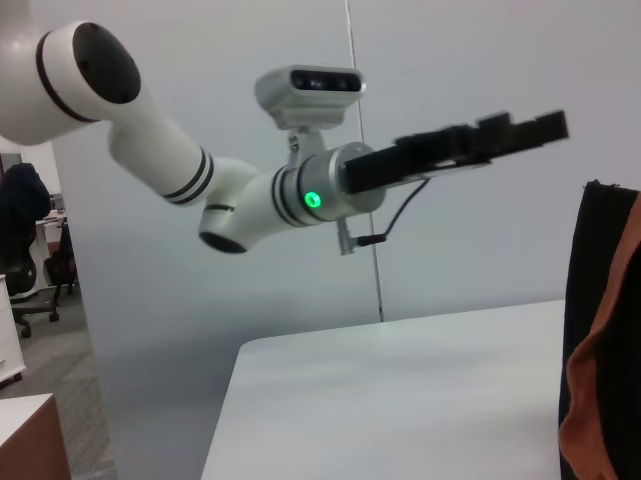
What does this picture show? A white robot arm with a black gripper extended above a bare white table in an office space.
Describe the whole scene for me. A white robot arm with a black gripper and a camera mounted near its wrist reaches over an empty white table, with a pale grey panel behind it. Black and orange-brown fabric hangs into view on the right. On the left, past the panel, part of an office with dark chairs and a carpeted floor is visible.
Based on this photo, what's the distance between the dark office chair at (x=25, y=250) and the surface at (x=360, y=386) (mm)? 2628
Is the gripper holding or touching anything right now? No, the black gripper on the arm looks empty and is up in the air above the table.
